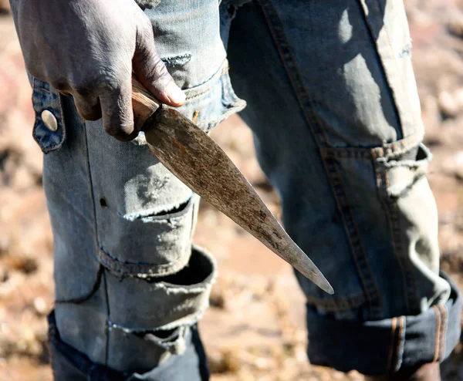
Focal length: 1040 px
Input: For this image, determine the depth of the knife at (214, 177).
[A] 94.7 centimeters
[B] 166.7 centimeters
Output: [A] 94.7 centimeters
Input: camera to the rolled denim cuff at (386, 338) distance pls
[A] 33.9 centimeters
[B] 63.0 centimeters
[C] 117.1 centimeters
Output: [C] 117.1 centimeters
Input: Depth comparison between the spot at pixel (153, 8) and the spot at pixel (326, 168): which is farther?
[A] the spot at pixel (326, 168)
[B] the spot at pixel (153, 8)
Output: [A] the spot at pixel (326, 168)
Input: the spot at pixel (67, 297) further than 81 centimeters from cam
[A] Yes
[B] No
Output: [A] Yes
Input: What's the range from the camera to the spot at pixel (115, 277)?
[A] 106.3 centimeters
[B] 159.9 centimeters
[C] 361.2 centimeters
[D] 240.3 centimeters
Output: [A] 106.3 centimeters
